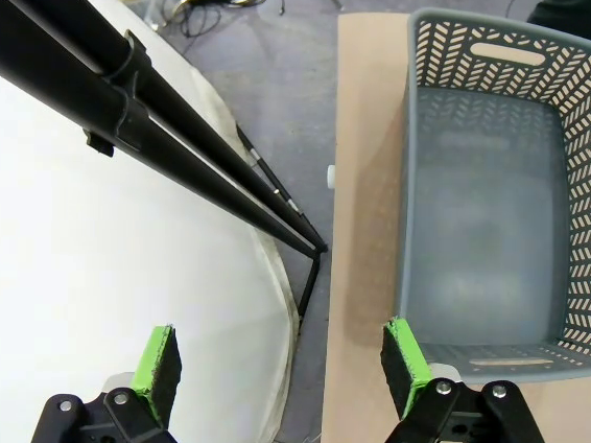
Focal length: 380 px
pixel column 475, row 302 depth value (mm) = 356
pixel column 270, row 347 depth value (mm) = 999
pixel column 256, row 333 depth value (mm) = 894
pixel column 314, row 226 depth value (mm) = 1291
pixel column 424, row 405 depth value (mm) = 89
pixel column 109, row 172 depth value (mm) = 540
